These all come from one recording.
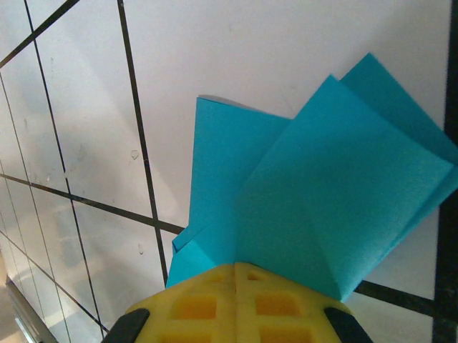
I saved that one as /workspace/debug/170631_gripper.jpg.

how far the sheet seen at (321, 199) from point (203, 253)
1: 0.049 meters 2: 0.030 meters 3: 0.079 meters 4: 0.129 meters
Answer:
1
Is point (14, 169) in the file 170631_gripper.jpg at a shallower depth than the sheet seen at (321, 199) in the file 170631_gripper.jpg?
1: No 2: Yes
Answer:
1
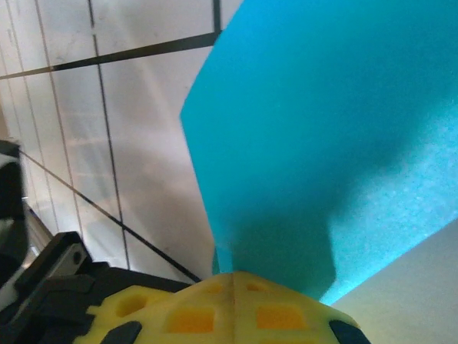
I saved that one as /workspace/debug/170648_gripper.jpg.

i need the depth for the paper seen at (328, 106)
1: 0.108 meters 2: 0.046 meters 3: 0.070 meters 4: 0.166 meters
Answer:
3
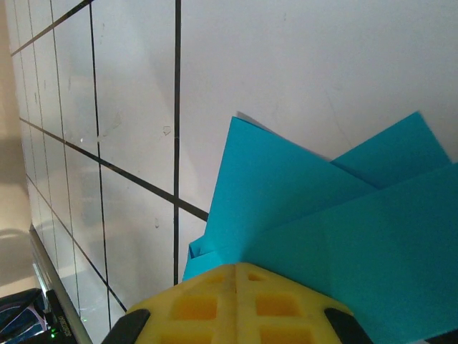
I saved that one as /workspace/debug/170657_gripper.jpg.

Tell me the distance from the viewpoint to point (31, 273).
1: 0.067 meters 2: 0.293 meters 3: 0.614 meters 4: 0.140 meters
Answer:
3
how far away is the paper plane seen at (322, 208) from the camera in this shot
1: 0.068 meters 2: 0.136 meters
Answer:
1
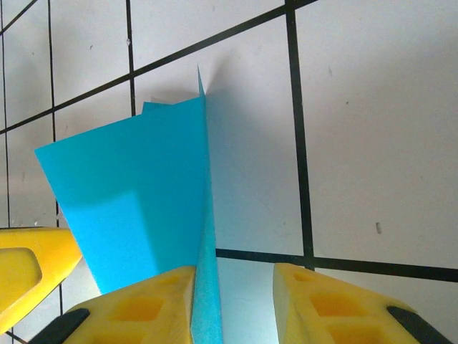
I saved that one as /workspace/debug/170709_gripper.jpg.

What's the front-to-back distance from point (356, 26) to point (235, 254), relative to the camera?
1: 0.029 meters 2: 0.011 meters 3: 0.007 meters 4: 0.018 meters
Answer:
1
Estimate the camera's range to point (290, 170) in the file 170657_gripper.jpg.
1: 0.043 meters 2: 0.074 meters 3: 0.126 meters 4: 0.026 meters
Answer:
2
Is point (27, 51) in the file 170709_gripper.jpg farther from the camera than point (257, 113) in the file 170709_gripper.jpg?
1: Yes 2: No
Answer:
1
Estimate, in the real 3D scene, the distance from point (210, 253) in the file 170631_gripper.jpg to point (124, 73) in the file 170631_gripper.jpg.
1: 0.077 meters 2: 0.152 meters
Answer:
1
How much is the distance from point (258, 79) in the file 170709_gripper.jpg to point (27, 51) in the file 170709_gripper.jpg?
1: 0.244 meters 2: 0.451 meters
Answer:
1
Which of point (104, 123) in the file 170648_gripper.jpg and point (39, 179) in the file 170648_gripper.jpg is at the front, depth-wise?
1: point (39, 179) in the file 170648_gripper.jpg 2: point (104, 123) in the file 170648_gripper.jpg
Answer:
2
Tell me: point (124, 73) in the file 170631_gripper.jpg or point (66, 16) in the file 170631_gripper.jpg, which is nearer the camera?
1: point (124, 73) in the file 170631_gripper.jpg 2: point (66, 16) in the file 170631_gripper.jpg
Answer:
1
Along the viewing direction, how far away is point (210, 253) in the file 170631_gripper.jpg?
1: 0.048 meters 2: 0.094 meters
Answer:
2
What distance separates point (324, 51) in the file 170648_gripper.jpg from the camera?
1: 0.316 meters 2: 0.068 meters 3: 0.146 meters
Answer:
2
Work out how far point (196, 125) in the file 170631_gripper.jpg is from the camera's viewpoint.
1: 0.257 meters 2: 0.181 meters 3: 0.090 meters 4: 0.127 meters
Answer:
3
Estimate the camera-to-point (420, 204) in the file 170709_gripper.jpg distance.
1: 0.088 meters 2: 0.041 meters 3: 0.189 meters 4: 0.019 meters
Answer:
1
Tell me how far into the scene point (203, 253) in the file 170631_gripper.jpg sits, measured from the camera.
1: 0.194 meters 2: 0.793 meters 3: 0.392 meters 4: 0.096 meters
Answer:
4
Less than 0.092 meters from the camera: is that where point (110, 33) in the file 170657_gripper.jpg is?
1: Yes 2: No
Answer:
2
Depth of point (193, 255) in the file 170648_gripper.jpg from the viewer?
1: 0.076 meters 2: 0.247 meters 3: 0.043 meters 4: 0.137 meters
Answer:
4
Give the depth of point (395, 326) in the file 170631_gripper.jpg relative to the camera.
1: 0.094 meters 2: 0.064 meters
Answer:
2
